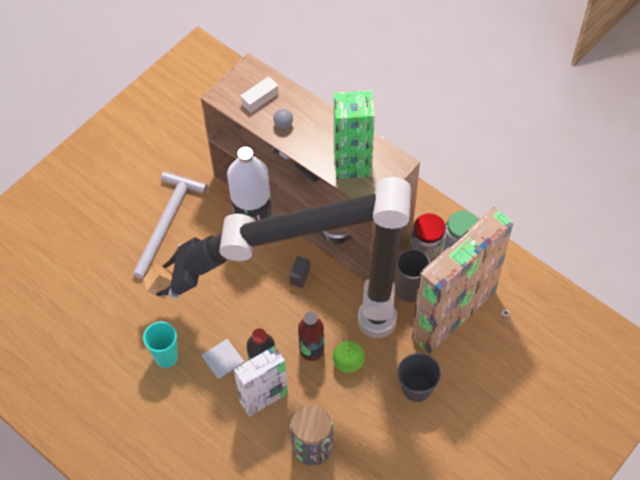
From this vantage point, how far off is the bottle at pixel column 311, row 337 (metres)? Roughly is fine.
2.4
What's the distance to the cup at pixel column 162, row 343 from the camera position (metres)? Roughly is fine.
2.5
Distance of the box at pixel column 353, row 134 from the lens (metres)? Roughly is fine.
2.3
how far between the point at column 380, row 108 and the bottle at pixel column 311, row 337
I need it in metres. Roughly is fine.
1.5
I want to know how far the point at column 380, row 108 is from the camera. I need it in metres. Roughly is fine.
3.8
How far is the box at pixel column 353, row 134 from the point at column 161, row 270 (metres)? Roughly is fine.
0.5
